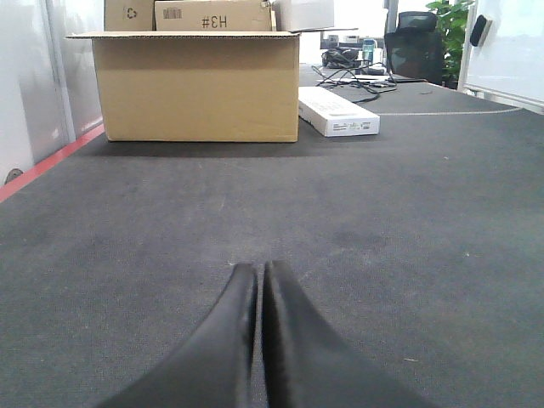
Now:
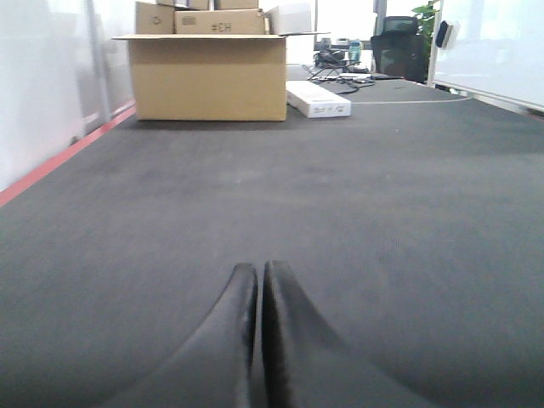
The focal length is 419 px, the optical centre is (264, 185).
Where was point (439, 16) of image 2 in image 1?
[474, 10]
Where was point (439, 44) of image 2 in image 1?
[475, 42]
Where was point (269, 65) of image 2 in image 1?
[277, 71]
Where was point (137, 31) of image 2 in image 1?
[106, 27]
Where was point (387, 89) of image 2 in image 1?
[413, 96]
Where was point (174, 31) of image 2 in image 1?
[154, 26]
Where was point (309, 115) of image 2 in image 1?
[327, 133]
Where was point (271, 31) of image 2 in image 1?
[279, 27]
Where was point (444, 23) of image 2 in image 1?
[481, 18]
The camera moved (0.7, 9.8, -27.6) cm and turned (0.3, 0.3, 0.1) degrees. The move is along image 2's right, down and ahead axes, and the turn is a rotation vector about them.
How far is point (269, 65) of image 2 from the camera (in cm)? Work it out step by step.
Match in image 1: (277, 71)
Lens distortion: small
Corrected for the turn = (277, 71) rotated by (-0.3, -0.3, -0.1) degrees = (275, 73)
Parallax in y = 73 - 65 = 8 px, too small to triangulate
Estimated depth: about 120.2 cm
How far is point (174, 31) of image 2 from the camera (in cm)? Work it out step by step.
Match in image 1: (154, 26)
Lens distortion: small
Corrected for the turn = (154, 26) rotated by (-0.3, -0.3, -0.1) degrees = (152, 28)
Parallax in x = 152 - 174 = -22 px
Pixels from centre = 152 - 264 = -112 px
Depth = (focal length * move right - pixels from centre * move ahead) / parallax = (419 * 0.7 - (-112) * (-27.6)) / (-22) = (293.3 - 3091.2) / (-22) = -2797.9 / (-22) = 127.2 cm
